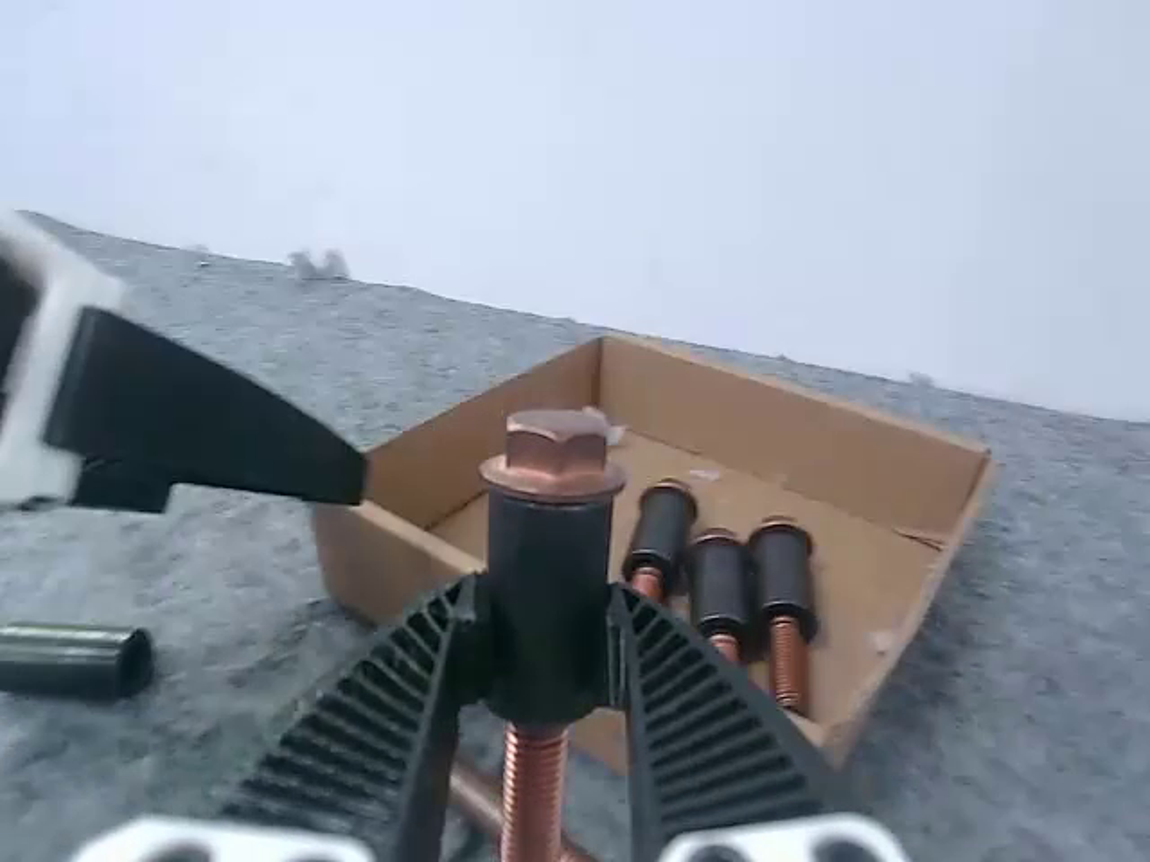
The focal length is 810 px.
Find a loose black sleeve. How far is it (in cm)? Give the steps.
Pixel: (72, 658)
Opposite edges: (75, 696), (78, 625)
Span in pixels = √((78 - 75)² + (696 - 625)²) = 71 px
Physical span ≈ 1.7 cm
Depth = focal length · physical span / span in pixels = 810 · 1.7 / 71 = 19.4 cm
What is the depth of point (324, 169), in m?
0.458
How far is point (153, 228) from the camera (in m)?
0.525
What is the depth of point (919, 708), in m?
0.213
